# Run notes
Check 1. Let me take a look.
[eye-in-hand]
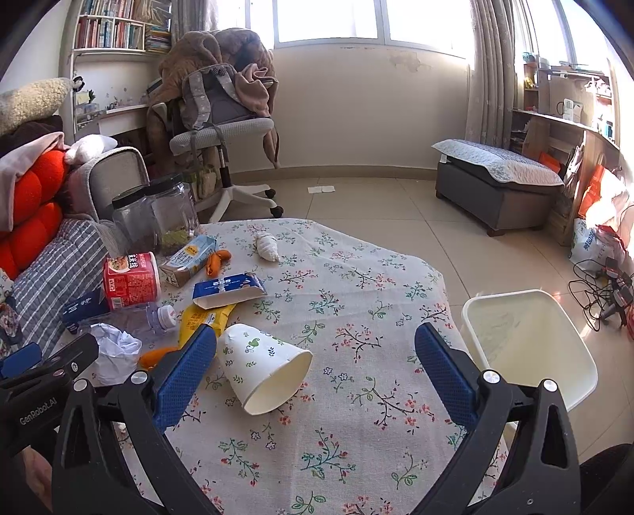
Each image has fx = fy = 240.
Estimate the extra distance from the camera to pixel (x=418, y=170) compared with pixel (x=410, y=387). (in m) About 1.476 meters.
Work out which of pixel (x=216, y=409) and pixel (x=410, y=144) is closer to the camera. Pixel (x=216, y=409).
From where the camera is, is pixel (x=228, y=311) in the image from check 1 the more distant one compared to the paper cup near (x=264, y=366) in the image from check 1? Yes.
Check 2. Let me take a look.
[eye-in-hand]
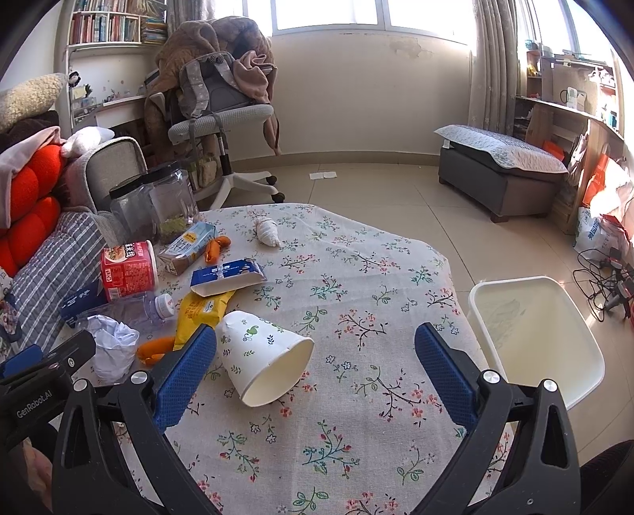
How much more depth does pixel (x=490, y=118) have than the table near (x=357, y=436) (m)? About 0.960 meters.
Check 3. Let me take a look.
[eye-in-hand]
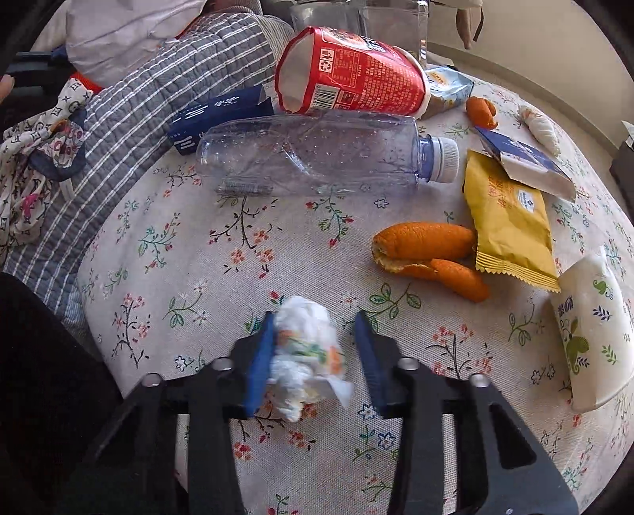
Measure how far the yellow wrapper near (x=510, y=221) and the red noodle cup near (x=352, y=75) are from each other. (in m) About 0.136 meters.
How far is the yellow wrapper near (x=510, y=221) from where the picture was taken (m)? About 0.113 meters.
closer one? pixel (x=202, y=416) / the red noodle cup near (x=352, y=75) Pixel (x=202, y=416).
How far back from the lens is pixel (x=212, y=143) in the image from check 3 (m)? About 0.151 meters.
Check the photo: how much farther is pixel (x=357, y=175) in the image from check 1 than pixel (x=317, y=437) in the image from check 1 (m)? About 1.581 meters.
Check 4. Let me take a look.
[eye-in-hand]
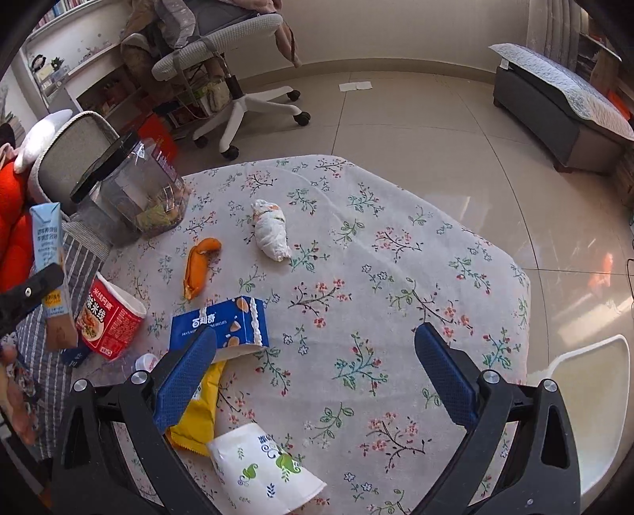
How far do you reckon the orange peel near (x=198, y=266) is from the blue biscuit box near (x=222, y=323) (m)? About 0.086 meters.
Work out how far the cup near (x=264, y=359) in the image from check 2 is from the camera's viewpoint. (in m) About 0.182 meters.
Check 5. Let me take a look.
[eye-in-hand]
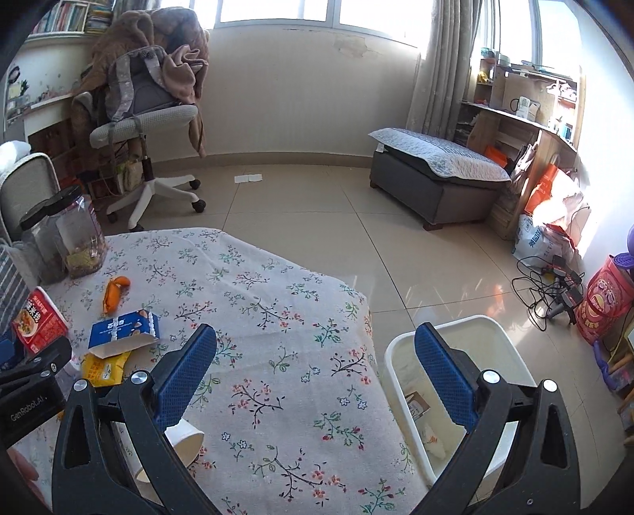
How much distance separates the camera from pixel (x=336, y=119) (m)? About 1.516 meters.
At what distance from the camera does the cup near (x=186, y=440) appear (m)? About 0.136 meters.
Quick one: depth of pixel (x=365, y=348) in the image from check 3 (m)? About 0.095 meters.
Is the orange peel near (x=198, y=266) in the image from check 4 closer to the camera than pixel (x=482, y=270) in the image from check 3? No.
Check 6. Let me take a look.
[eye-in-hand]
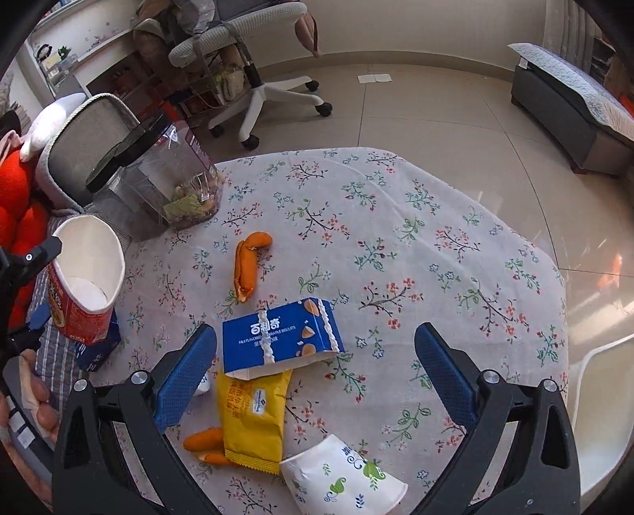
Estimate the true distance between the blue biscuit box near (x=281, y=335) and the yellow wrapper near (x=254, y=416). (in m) About 0.078 meters.
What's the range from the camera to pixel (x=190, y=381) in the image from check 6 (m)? About 0.079 meters.
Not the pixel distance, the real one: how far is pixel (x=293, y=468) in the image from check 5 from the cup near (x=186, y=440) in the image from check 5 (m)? About 0.096 meters.
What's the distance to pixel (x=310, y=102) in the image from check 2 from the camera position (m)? About 1.489 meters.
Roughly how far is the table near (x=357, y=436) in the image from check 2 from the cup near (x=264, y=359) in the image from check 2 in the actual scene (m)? About 0.104 meters.
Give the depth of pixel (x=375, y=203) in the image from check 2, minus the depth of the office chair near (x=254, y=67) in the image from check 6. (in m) 0.371 meters.
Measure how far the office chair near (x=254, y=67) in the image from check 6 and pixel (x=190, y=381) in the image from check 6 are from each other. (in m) About 1.101 meters.
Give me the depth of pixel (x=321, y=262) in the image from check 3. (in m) About 0.143 meters.
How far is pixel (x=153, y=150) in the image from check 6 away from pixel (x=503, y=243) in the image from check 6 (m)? About 0.424 meters.
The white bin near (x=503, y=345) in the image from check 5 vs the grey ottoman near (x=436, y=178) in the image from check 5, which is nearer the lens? The white bin.
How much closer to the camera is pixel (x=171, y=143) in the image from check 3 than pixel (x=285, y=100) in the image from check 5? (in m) 1.146 meters.
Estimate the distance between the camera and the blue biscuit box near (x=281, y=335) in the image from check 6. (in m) About 0.197 meters.
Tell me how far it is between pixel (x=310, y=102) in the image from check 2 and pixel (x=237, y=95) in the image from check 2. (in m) About 0.781 meters.
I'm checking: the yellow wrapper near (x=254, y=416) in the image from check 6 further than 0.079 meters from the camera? Yes.
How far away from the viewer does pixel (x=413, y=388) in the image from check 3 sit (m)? About 0.064 meters.
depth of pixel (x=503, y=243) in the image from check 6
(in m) About 0.221 meters.
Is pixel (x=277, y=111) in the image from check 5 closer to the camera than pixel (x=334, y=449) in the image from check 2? No.
